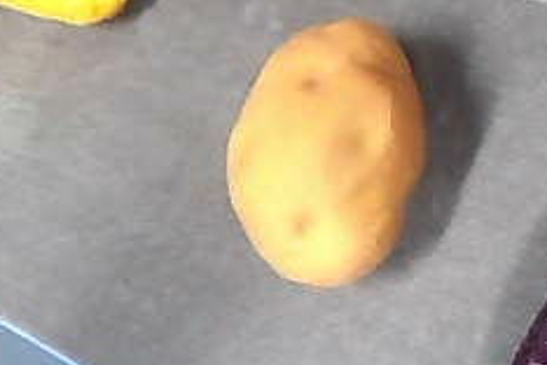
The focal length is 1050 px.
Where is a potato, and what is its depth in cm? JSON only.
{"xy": [328, 132], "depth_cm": 33.9}
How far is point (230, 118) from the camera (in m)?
0.425
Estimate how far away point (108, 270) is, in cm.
42.9
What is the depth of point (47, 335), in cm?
43.2
